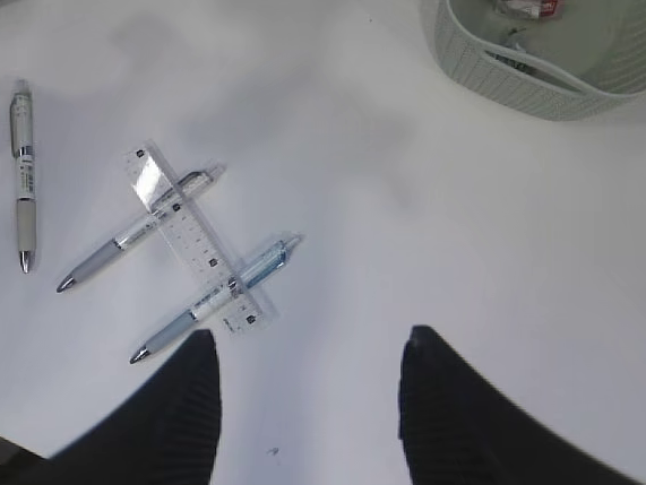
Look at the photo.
which is nearer, the surface at <458, 380> or the surface at <610, 5> -> the surface at <458, 380>
depth from camera for the surface at <289, 340>
I need it in inches. -> 16.1 inches
Using depth, how far is the surface at <458, 380> from the surface at <356, 475> in inches? -> 13.2 inches
What's the range from the camera to the surface at <356, 475> in inches? -> 15.7 inches
I want to know how far the surface at <640, 158> is from the camera. I need it in inches. -> 16.8 inches
